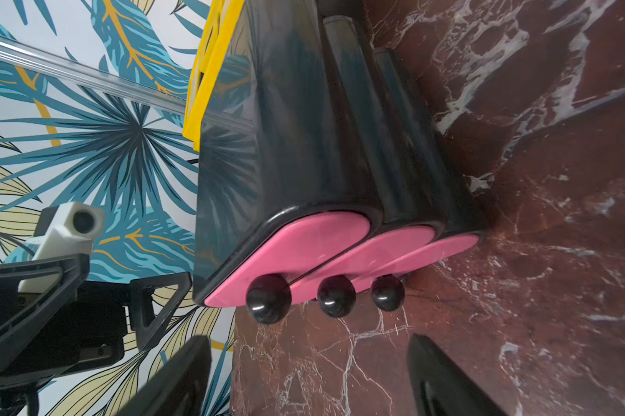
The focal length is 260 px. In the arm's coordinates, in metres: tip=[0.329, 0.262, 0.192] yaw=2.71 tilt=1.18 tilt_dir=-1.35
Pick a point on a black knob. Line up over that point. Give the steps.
Black knob: pixel (268, 291)
Where the gripper would land: (511, 328)
Offset right in the image ≈ -0.061 m
Offset up in the image ≈ 0.022 m
Image right, in the arm's axes = (cos(yaw), sin(yaw)) = (cos(2.71), sin(2.71)) = (-0.908, 0.418)
Image up, in the arm's axes = (-sin(yaw), cos(yaw)) = (-0.418, -0.908)
Move = offset right × image right + offset up × image up = -0.061 × (-0.908, 0.418) + 0.022 × (-0.418, -0.908) = (0.046, -0.045) m
Goal = tip + move = (0.329, 0.262) + (0.046, -0.045) = (0.375, 0.217) m
Length of the move = √(0.046² + (-0.045)²) = 0.064 m
Lined up to begin with (within 0.02 m)? 0.064 ≥ 0.02, so no
